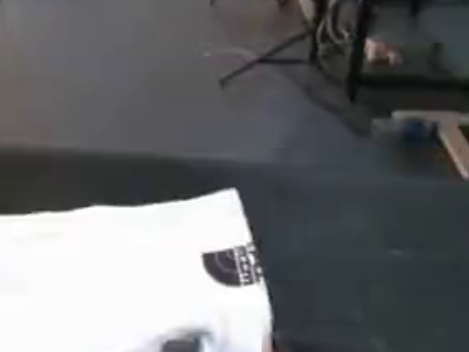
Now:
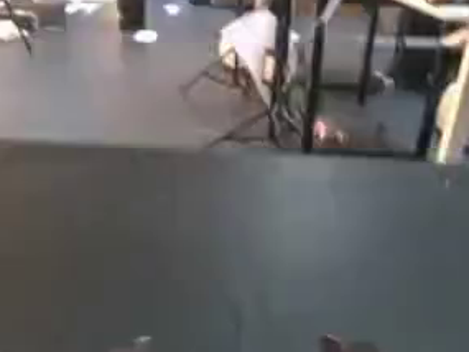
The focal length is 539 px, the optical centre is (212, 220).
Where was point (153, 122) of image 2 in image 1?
[180, 40]
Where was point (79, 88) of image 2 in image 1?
out of view
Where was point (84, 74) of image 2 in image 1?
out of view
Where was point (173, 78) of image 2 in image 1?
out of view
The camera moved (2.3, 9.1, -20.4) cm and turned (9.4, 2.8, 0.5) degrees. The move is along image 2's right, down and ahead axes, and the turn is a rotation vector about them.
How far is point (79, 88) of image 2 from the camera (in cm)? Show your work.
Same point in image 1: out of view, so can't triangulate
Estimated depth: about 347.0 cm
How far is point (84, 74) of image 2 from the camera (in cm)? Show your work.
Same point in image 1: out of view, so can't triangulate
Estimated depth: about 373.1 cm
